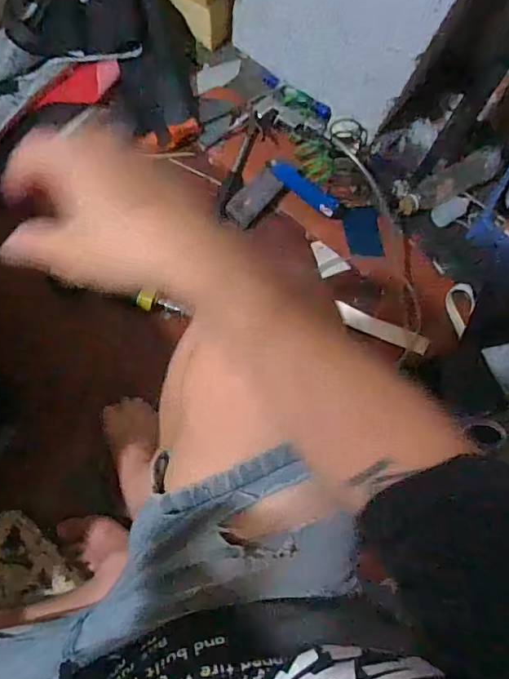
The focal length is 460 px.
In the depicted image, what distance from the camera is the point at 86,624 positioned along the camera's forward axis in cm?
39.9

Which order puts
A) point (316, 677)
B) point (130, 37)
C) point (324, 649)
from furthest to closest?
point (130, 37)
point (324, 649)
point (316, 677)

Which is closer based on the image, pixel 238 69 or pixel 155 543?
pixel 155 543

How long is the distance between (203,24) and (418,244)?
20.07 inches

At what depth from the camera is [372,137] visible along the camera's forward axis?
81.9 cm

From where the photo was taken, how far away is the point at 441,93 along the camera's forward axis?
2.652 ft

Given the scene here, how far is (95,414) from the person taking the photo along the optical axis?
685 millimetres

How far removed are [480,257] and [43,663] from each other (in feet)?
2.675

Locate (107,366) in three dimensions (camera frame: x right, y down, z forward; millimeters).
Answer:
(-229, 44, 698)

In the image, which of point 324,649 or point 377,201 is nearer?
point 324,649

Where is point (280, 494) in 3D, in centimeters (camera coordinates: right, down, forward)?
(2.0, 12.8, 36.7)

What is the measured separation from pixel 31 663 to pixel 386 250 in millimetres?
747

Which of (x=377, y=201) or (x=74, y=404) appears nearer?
(x=74, y=404)

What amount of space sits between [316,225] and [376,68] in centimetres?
23.5

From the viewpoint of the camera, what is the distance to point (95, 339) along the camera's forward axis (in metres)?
0.697

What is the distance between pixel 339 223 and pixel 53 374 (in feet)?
1.729

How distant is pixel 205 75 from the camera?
2.701ft

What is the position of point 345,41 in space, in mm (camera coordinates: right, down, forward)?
(133, -442, 751)

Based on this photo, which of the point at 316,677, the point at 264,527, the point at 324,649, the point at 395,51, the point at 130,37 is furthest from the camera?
the point at 130,37

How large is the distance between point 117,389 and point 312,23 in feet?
2.077

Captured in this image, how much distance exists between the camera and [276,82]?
81.5 cm

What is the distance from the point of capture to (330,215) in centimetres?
80.5

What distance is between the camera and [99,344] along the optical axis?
2.290ft
